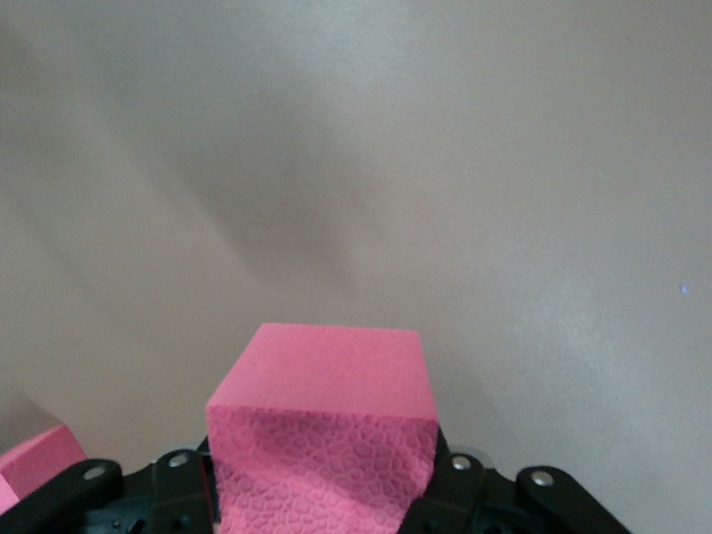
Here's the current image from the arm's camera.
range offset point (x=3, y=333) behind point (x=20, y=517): 256 mm.
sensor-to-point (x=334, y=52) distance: 268 mm.
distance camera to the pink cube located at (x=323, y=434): 111 mm.
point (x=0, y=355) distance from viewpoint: 352 mm.
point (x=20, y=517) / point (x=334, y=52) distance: 265 mm.
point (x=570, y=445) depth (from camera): 303 mm.
